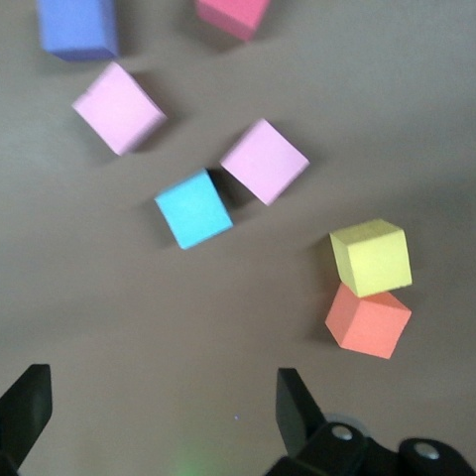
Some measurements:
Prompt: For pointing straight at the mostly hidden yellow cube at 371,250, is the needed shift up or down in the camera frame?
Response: up

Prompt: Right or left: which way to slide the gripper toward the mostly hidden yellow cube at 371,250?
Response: right

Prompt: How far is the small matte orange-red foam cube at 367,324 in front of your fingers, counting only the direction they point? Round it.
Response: 10 inches

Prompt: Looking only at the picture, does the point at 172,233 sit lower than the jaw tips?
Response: no

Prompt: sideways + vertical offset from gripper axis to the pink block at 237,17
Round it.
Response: right: 2 inches, up: 10 inches

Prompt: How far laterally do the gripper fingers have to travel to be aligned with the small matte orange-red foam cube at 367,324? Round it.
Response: right: 8 inches

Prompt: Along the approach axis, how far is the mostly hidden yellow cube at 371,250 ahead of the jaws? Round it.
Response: 9 inches

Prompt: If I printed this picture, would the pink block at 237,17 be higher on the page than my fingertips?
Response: yes

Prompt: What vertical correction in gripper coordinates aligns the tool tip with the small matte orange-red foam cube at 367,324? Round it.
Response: down: 2 inches

